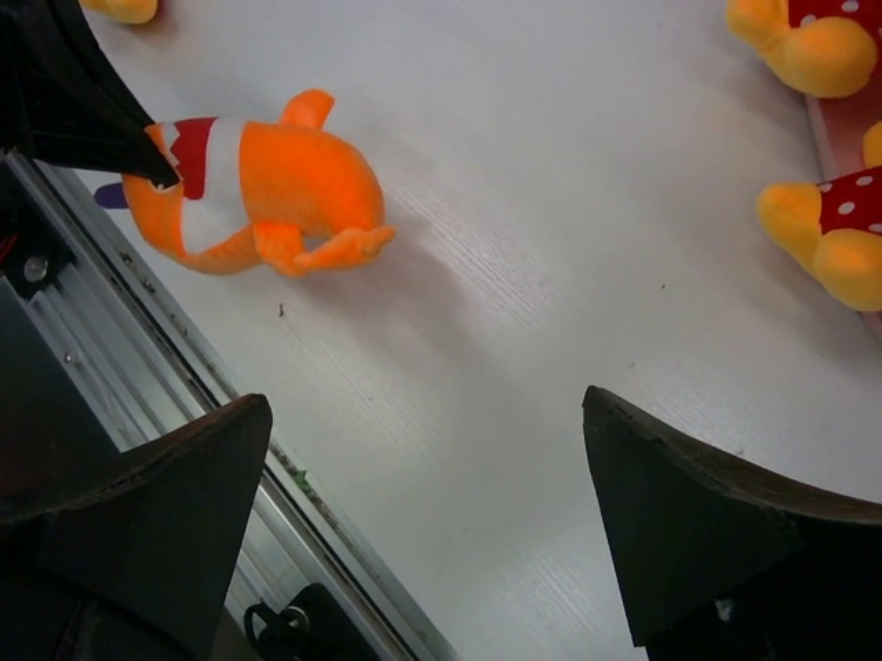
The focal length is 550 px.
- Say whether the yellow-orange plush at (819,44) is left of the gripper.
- no
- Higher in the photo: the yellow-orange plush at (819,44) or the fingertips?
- the yellow-orange plush at (819,44)
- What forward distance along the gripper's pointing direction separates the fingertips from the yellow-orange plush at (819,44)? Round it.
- 24 cm
